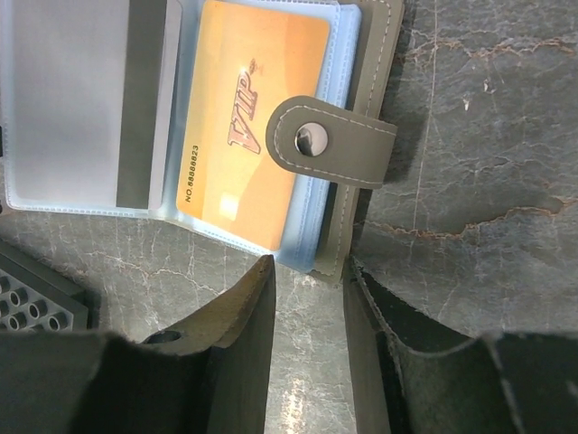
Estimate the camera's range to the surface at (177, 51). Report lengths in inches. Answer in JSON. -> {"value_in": 6}
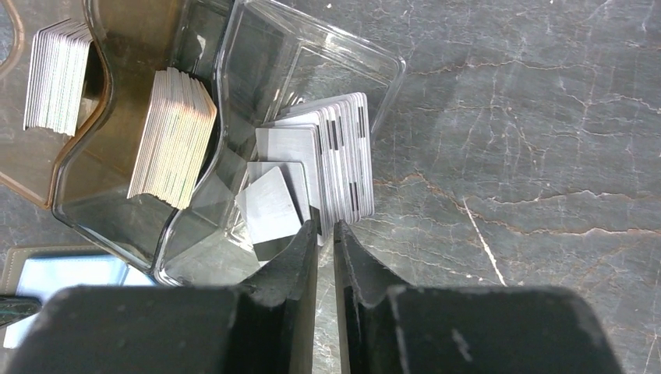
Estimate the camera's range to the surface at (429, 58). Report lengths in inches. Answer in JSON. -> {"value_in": 7}
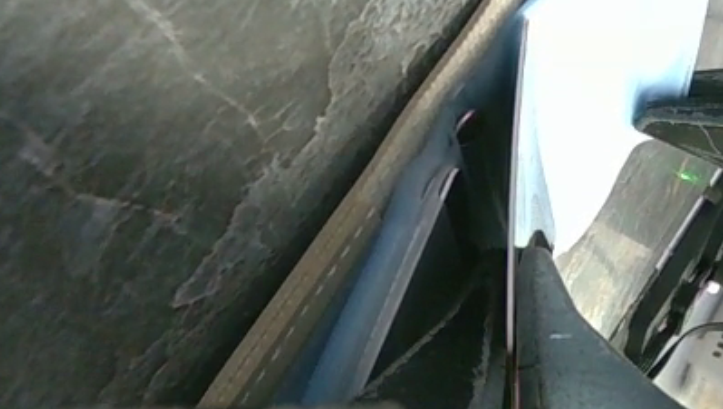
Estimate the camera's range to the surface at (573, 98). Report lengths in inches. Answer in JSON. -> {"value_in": 6}
